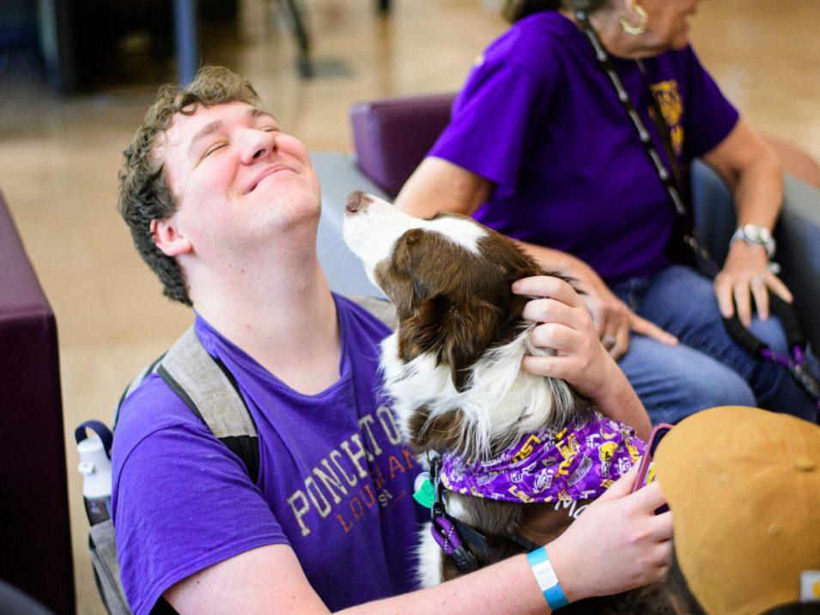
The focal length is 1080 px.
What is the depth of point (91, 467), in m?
1.597
